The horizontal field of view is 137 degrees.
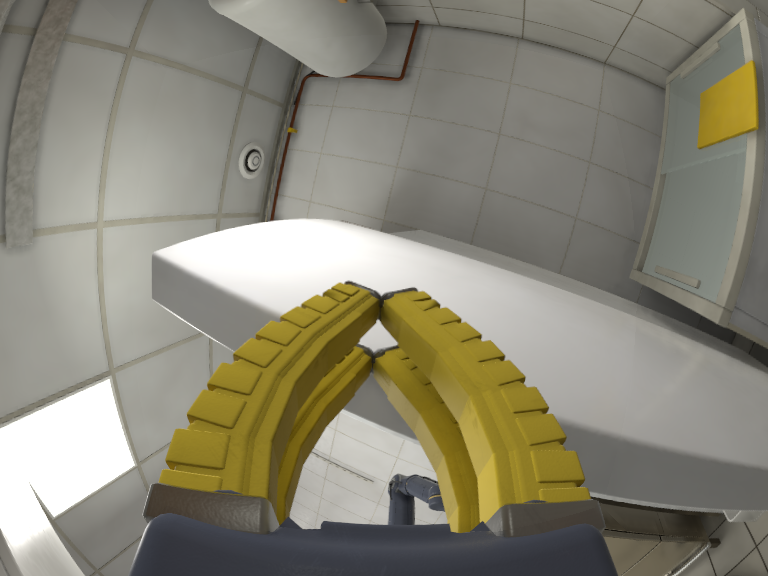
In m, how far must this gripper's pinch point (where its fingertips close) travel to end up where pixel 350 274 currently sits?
0.142

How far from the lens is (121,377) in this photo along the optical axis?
3.339 feet

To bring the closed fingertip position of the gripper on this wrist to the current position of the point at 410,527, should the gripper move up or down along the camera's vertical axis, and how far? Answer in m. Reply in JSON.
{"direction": "down", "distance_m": 0.025}

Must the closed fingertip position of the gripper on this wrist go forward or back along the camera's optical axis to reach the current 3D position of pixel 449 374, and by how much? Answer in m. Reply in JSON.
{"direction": "back", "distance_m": 0.051}

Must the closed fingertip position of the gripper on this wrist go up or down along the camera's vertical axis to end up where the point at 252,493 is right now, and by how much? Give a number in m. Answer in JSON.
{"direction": "down", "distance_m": 0.020}

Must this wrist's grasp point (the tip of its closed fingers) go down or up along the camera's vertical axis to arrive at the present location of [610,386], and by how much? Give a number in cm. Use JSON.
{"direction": "down", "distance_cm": 5.2}

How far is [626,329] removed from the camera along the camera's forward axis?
309mm

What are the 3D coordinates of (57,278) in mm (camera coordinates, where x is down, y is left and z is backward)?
(-32, 1083, -674)

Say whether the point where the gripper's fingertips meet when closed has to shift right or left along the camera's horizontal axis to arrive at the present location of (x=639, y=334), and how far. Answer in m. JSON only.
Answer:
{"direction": "right", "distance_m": 0.314}

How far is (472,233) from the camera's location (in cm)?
130.3

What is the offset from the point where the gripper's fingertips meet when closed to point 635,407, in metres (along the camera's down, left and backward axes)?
(0.063, -0.178, -0.020)

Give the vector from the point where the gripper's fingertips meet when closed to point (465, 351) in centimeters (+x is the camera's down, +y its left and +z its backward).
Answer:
(0.1, -3.0, 4.4)

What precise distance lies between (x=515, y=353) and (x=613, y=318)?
0.249m

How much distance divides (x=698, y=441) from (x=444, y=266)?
318mm

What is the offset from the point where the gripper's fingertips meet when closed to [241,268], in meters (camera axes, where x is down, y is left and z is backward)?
(-0.036, 0.115, -0.105)

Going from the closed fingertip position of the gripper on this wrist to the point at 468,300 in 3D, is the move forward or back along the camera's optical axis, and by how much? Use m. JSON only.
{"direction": "forward", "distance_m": 0.135}

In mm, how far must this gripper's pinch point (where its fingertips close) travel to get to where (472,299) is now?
163

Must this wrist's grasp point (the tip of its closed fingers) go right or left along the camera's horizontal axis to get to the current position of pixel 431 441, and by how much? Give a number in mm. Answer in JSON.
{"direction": "right", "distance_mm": 21}

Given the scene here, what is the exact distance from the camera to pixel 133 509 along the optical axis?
3.579 feet

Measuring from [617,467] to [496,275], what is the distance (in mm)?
293
